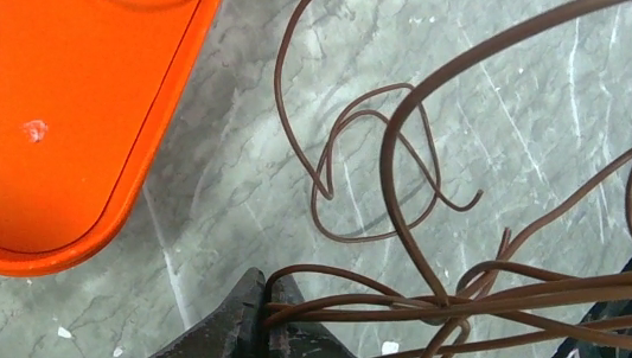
**Compute the depth of point x=397, y=243 in camera coordinates. Round it.**
It's 8 in away.

**From the camera, how far is point x=72, y=325? Round it.**
Depth: 6 in.

**Tell me the distance from the viewpoint to point x=416, y=209. Round it.**
Its depth is about 9 in.

